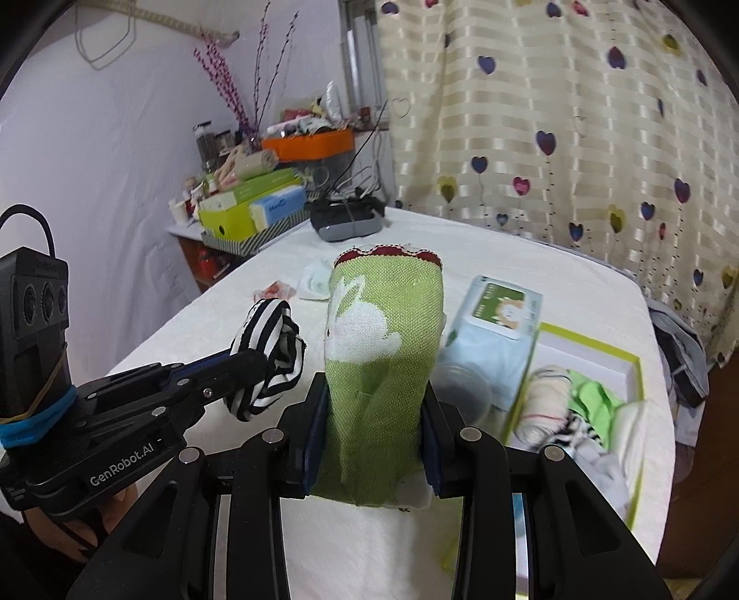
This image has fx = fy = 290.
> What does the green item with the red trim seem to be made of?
Knitted fabric
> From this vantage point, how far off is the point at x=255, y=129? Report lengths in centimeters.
86.5
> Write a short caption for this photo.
Grippers handling cloth items over a white table
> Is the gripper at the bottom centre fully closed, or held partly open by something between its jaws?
Partly open, around an item
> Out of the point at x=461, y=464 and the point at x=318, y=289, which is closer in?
point at x=461, y=464
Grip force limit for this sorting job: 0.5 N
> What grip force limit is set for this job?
0.5 N
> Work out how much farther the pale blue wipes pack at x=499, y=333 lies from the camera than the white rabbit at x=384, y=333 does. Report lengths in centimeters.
14.0
